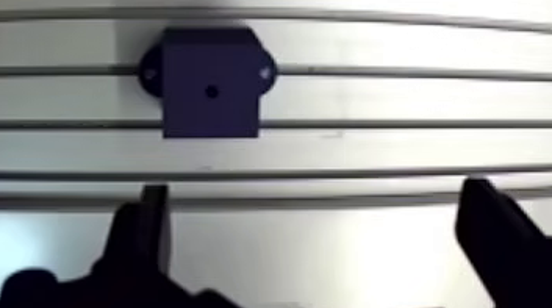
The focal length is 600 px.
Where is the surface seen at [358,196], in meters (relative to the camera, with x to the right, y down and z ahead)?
(0.081, 0.041, 0.585)

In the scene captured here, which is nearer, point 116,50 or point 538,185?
point 116,50

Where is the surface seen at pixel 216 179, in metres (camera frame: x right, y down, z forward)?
(-0.055, 0.023, 0.555)

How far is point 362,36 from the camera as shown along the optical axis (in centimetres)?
52.4

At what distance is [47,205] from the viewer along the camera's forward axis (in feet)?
1.75

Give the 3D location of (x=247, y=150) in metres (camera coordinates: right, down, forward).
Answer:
(-0.026, -0.003, 0.548)

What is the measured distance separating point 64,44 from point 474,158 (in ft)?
1.34

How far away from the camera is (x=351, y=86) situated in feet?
1.77

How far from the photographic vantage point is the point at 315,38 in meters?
0.52

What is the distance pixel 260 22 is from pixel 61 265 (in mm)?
298

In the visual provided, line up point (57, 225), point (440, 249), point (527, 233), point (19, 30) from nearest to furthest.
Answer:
point (527, 233), point (19, 30), point (57, 225), point (440, 249)

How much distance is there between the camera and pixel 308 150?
1.829ft

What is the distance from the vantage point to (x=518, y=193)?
2.020ft

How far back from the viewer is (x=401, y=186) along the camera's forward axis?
59.0 centimetres

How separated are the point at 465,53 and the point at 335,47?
0.427 feet

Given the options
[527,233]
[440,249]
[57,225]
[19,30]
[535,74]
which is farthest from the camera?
[440,249]

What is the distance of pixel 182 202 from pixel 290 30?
0.19 metres

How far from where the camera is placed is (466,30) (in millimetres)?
538

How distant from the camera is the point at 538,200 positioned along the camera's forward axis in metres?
0.61

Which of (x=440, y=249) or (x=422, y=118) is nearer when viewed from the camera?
(x=422, y=118)

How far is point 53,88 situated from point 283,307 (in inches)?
12.59

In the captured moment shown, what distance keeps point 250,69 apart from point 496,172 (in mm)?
307

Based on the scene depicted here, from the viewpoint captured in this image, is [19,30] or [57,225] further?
[57,225]
